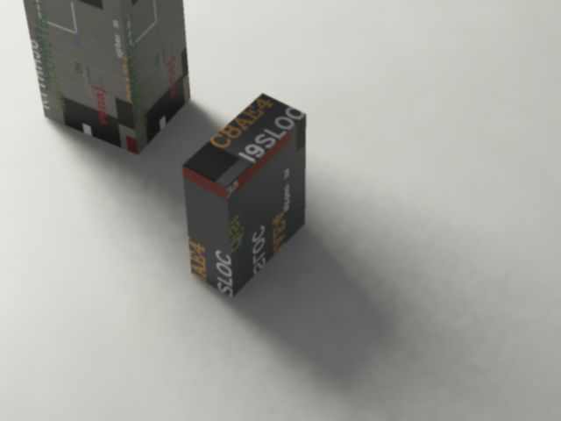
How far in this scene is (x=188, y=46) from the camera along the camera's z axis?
0.885 metres

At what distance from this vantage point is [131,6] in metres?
0.738

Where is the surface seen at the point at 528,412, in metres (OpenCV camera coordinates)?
(0.129, 0.105, 0.678)

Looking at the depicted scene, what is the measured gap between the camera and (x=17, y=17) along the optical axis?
90.8 centimetres

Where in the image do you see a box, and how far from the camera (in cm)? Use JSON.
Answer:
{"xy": [245, 193], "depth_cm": 68.8}

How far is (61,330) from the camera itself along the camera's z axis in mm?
717

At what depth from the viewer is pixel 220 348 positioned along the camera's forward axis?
708mm

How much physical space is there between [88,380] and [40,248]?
3.99 inches

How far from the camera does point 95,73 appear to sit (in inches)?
30.65

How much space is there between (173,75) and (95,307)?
6.59 inches

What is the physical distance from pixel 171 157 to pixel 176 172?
0.045 feet

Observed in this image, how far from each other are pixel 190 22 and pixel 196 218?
0.242m

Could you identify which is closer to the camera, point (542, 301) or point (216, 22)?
point (542, 301)

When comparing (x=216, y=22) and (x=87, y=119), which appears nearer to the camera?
(x=87, y=119)

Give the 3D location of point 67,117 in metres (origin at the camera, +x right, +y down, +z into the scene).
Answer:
(-0.135, -0.059, 0.824)

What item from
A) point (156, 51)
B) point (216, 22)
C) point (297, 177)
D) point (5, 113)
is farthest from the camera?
point (216, 22)

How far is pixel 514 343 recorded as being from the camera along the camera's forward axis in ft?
2.326

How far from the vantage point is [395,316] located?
722 millimetres
